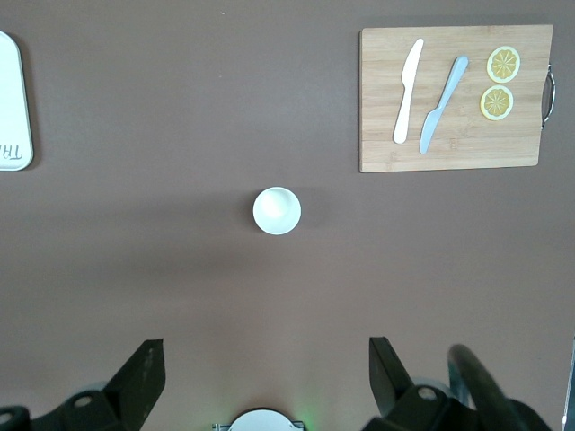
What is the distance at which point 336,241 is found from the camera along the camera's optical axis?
2.129ft

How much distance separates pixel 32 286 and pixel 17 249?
74mm

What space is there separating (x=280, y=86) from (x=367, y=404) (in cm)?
65.1

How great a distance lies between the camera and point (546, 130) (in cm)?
62.9

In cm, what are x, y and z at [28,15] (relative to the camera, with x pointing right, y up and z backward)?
(-41.6, 32.1, -55.1)

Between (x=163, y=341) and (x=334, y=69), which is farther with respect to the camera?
(x=163, y=341)

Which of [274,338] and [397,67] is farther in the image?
[274,338]

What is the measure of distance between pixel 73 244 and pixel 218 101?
0.369 m

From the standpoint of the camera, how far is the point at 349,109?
1.983 feet

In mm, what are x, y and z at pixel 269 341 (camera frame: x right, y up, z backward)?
(-39, -245, -680)

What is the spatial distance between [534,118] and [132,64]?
70.5 cm

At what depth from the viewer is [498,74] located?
597mm

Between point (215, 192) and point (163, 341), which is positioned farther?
point (163, 341)

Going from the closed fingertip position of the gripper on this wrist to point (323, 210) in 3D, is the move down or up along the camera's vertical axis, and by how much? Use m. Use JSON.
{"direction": "up", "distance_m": 0.071}

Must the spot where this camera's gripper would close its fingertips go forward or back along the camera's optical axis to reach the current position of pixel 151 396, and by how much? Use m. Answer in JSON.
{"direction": "back", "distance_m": 0.028}

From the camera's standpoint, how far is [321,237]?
646 mm

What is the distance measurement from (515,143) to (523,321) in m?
0.362

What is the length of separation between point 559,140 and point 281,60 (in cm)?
52.7

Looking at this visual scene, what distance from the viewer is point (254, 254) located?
0.645 meters

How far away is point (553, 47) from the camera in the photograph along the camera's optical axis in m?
0.601

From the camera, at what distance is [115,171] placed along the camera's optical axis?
604 mm

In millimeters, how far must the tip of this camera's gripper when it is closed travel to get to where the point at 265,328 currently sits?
535

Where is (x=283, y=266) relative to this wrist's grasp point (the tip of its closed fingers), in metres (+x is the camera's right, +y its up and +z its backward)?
(-0.001, -0.033, -0.489)

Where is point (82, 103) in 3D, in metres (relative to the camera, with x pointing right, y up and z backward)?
(-0.349, 0.191, -0.580)

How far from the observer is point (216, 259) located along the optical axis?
2.112 ft
